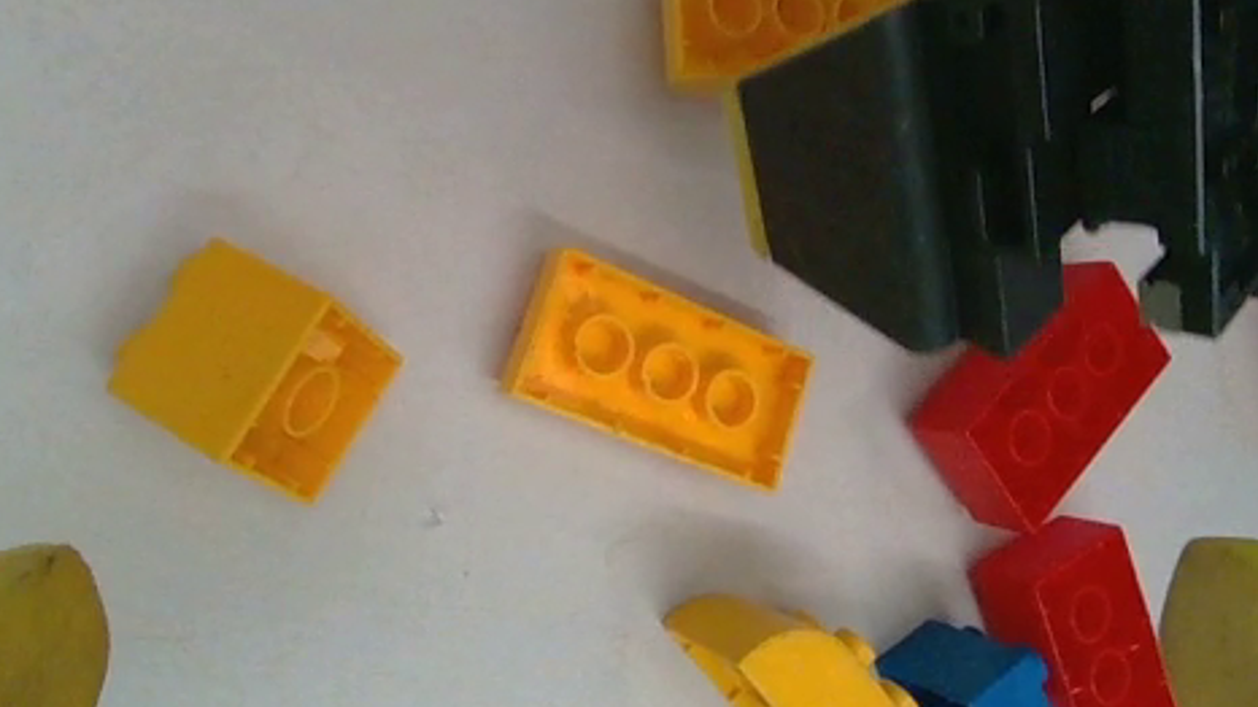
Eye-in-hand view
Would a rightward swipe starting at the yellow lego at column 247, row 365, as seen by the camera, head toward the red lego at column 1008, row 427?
yes
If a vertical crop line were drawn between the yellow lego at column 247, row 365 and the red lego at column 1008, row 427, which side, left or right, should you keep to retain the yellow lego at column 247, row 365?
left
